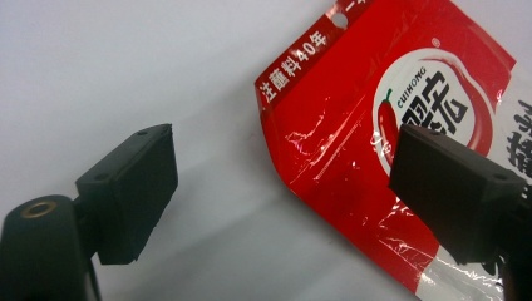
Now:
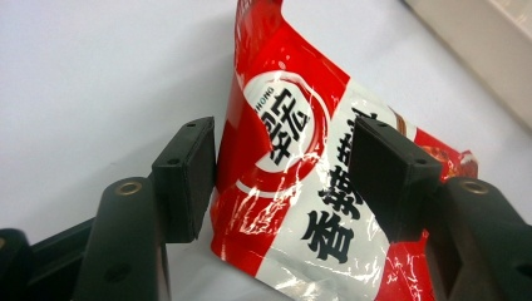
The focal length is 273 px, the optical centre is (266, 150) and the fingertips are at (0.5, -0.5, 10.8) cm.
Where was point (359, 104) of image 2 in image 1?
[526, 96]
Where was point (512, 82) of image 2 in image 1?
out of view
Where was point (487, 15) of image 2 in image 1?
out of view
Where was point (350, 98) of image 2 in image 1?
[516, 88]
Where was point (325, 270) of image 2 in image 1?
out of view
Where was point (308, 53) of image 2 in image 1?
[468, 29]
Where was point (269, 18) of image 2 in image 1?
out of view
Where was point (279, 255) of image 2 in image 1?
[445, 271]
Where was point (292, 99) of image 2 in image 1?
[445, 85]
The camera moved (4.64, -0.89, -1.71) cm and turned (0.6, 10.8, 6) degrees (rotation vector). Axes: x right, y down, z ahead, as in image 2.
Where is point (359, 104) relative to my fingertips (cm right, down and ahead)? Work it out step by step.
In image 1: (526, 96)
Lens distortion: small
Corrected for the turn = (526, 96) rotated by (-0.6, -10.8, -6) degrees = (436, 85)
Shift in x = 436 - 359 = 77 px
Pixels from centre = 436 - 266 = 170 px
Depth = (focal length * move right - pixels from centre * move ahead) / shift = (273 * 4.64 - 170 * (-1.71)) / 77 = (1266.72 - (-290.7)) / 77 = 1557.42 / 77 = 20.2 cm
Right of the camera = (x - centre x) * depth / focal length = (359 - 266) * 20.2 / 273 = 6.9 cm
Down from the camera = (y - centre y) * depth / focal length = (104 - 150) * 20.2 / 273 = -3.4 cm
From the fingertips = (right, down, depth) - fingertips = (6.9, -3.4, 20.2) - (0.5, -0.5, 10.8) = (6.4, -2.9, 9.4) cm
If I closed now, would that point be between the fingertips? no
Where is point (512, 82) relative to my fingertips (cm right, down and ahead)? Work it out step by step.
In image 1: out of view, so can't triangulate
Depth ≈ 23.7 cm
Right of the camera ≈ 21.6 cm
Down from the camera ≈ -6.0 cm
From the fingertips = (right, down, depth) - fingertips = (21.6, -6.0, 23.7) - (0.5, -0.5, 10.8) = (21.1, -5.5, 12.9) cm
If I closed now, would that point be between the fingertips? no
